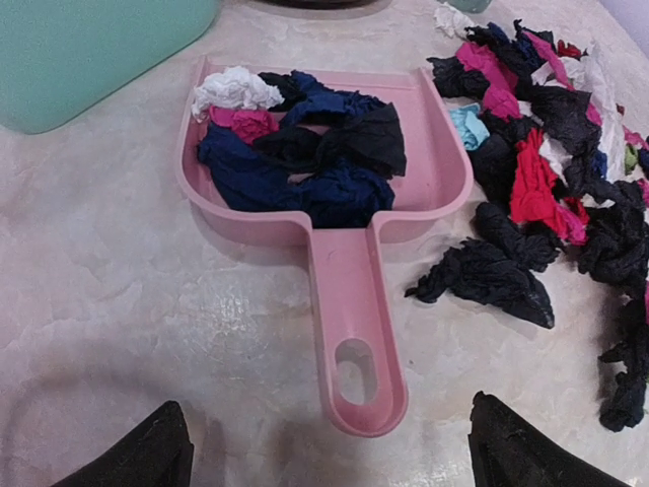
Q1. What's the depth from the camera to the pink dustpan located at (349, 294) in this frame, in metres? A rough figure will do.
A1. ~0.13 metres

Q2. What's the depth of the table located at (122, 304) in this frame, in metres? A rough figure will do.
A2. ~0.14 metres

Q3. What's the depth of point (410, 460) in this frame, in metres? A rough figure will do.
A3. ~0.14 metres

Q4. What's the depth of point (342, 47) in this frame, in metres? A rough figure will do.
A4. ~0.23 metres

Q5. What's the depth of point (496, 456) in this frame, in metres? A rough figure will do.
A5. ~0.08 metres

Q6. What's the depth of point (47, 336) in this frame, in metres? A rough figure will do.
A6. ~0.13 metres

